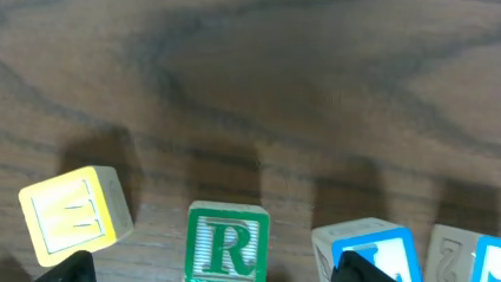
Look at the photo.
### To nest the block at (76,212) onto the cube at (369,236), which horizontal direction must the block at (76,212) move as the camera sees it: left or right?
Right

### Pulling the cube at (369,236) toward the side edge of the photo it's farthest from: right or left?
Left

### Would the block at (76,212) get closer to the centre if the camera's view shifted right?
No

